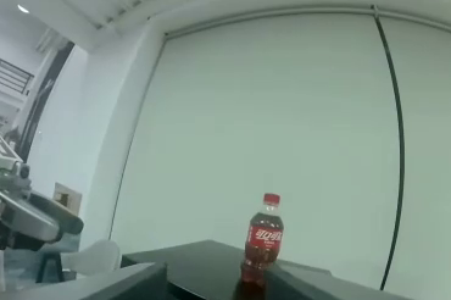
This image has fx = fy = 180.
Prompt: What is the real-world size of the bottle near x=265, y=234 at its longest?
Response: The object referred to as the bottle near x=265, y=234 is roughly 128mm long.

